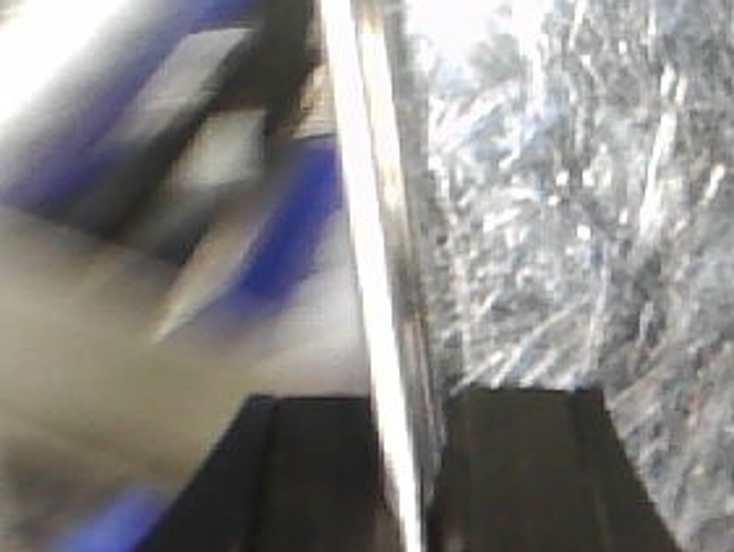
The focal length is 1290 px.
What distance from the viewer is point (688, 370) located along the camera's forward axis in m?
0.143

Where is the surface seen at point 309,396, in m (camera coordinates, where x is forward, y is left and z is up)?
(0.109, 0.005, -0.010)

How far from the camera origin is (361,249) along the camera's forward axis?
150 millimetres

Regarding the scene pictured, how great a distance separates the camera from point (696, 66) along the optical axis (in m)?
0.144

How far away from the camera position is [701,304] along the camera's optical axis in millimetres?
144

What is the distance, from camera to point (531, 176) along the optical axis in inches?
5.55

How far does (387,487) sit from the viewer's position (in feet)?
0.320

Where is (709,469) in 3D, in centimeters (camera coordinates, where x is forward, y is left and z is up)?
(14.4, -3.7, -2.1)

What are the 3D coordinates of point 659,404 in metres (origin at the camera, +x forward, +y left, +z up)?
(0.143, -0.032, -0.014)

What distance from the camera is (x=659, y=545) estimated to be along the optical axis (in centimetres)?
8.7

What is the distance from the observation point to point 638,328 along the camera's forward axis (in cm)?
14.3

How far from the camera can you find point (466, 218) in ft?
0.459
